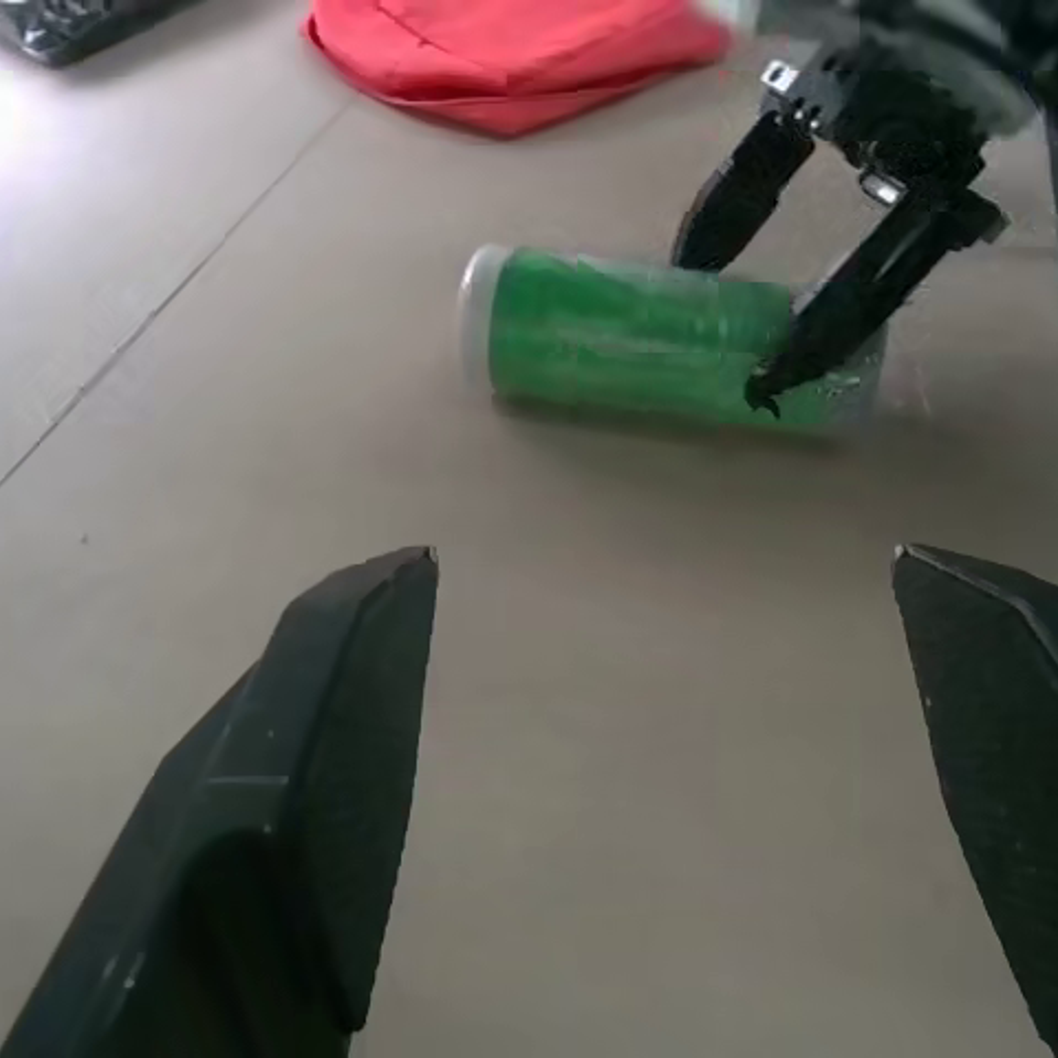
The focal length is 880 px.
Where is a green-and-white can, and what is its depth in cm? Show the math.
Pixel: (574, 331)
Opposite edges: (462, 316), (877, 371)
Size in the image = sqrt((877 - 462)^2 + (371 - 316)^2) = 419 px
True size: about 13.6 cm
Distance from the camera = focal length * true size / size in the image = 880 * 13.6 / 419 = 28.6 cm
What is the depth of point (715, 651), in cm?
25.1
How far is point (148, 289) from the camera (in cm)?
37.0
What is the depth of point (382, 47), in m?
0.451
